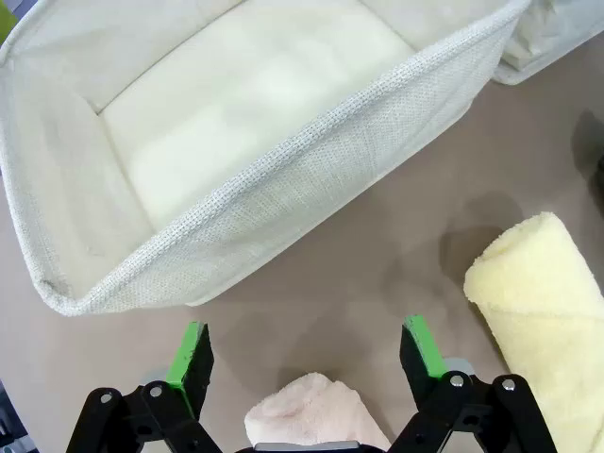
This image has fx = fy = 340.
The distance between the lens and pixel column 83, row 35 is 20.1 cm.
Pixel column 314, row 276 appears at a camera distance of 24.1 cm.
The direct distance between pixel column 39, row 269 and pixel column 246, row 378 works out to 16.8 cm.
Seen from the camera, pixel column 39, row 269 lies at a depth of 12.4 cm.
